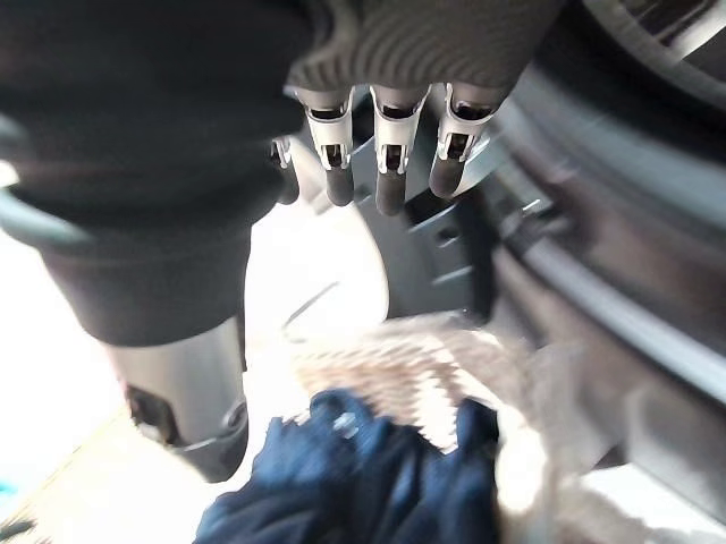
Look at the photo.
* **the point at (332,83) camera distance:** 0.07 metres
* **nearer of the point at (237,404) and the point at (601,323):** the point at (237,404)
* **lens-to-point at (416,58) distance:** 0.06 metres
* **the point at (94,305) camera distance:** 0.06 metres
* **the point at (649,132) depth from viewpoint:** 0.19 metres
